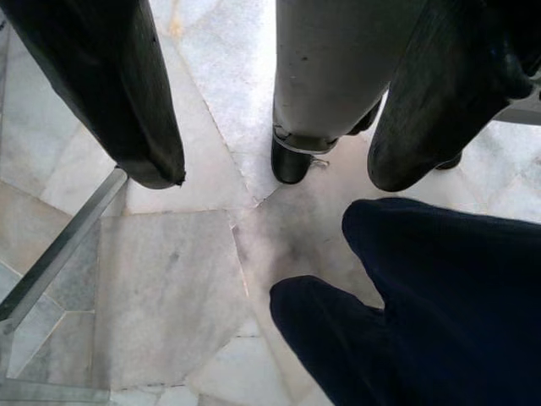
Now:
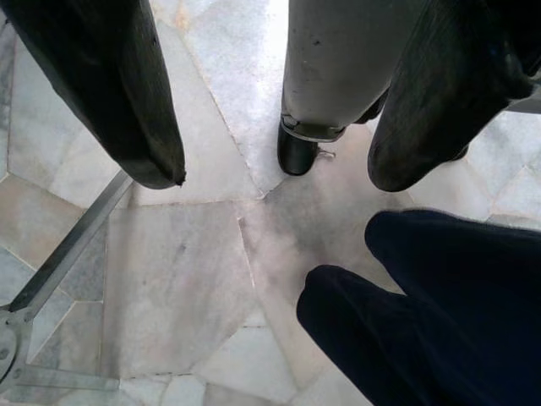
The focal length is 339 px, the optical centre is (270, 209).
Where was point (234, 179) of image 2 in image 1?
[228, 187]
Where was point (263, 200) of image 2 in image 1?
[257, 209]
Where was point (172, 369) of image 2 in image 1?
[165, 380]
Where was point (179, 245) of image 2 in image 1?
[172, 254]
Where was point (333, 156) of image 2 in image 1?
[327, 165]
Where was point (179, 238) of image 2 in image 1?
[172, 247]
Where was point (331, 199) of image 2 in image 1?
[325, 207]
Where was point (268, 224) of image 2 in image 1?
[262, 233]
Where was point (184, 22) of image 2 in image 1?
[178, 30]
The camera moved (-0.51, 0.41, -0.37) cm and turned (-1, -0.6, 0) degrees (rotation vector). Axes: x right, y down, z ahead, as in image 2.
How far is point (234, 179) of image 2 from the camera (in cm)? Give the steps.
Match in image 1: (228, 187)
Lens distortion: small
Corrected for the turn = (228, 187) rotated by (1, 0.6, 0) degrees = (232, 181)
Disparity in x = 232 - 234 = -2 px, too small to triangulate
Depth by eye ≈ 60.6 cm
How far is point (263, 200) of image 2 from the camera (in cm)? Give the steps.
Match in image 1: (257, 209)
Lens distortion: small
Corrected for the turn = (257, 209) rotated by (1, 0.6, 0) degrees = (261, 203)
Disparity in y = 203 - 200 = 3 px, too small to triangulate
Depth by eye ≈ 60.8 cm
